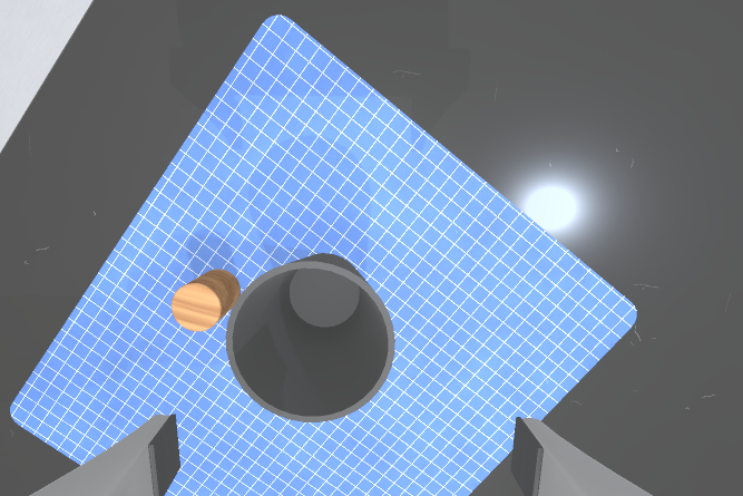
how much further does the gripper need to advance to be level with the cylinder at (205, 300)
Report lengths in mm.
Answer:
126 millimeters
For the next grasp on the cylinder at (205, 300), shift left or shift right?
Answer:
Left
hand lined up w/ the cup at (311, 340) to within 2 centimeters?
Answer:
No
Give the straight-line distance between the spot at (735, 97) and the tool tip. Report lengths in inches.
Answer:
12.3 inches
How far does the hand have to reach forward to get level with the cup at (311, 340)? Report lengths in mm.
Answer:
145 millimeters
